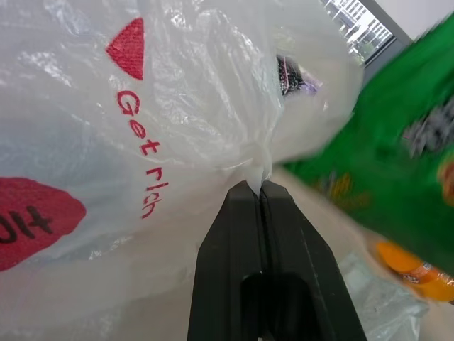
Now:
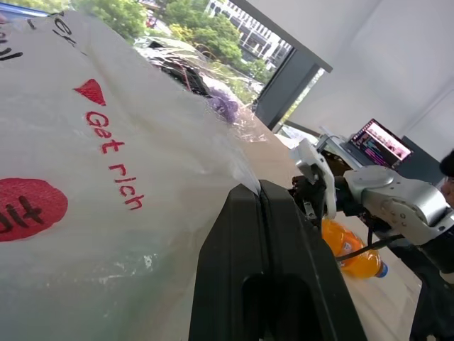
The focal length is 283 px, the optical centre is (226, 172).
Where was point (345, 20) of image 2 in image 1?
out of view
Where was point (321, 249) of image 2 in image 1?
on the gripper
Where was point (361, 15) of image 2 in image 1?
out of view
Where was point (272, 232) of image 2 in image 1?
on the gripper
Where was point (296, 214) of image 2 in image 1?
on the gripper
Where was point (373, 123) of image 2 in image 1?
out of view
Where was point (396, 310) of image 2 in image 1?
out of view
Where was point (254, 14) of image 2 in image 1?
out of view
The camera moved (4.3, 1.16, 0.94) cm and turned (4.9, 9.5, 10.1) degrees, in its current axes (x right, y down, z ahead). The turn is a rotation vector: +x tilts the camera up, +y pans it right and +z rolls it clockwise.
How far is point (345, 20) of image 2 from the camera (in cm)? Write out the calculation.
In image 1: out of view, so can't triangulate
Depth by eye ≈ 96.4 cm
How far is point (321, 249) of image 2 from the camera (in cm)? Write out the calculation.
In image 1: it moves with the camera, so can't triangulate
Depth by eye ≈ 6.7 cm
